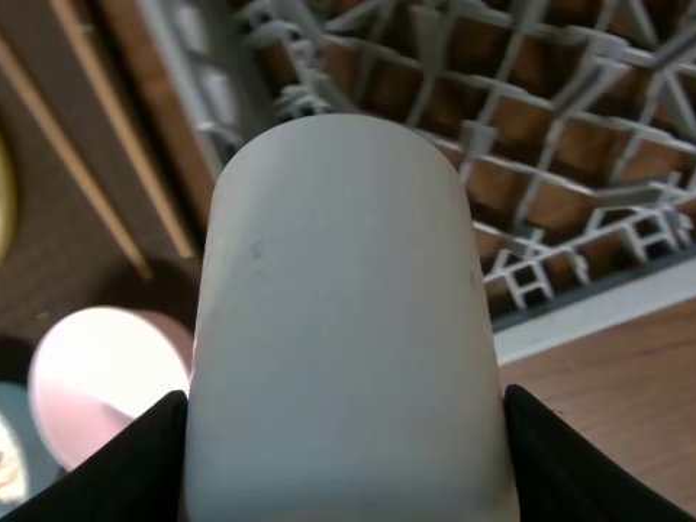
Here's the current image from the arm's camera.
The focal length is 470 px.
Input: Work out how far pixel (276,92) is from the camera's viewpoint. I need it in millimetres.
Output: About 295 mm.
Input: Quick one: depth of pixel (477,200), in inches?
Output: Somewhere near 11.1 in.
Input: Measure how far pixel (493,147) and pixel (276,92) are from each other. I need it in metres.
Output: They're about 0.138 m apart.
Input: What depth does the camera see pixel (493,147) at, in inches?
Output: It's roughly 10.9 in from the lens.
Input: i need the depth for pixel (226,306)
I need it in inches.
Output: 3.4 in, roughly.
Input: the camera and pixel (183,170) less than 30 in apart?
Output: yes
